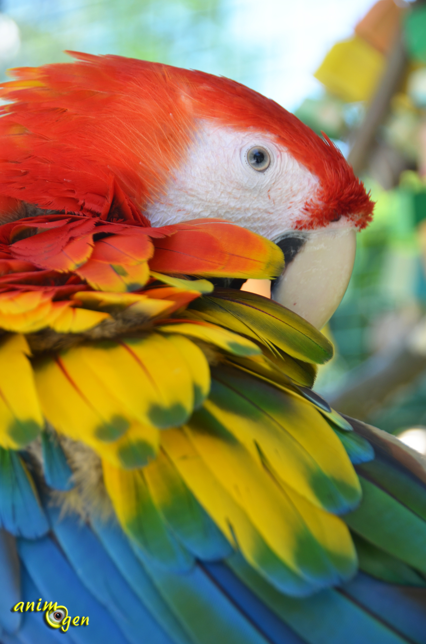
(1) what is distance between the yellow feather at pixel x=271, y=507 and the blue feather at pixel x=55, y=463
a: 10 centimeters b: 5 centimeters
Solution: a
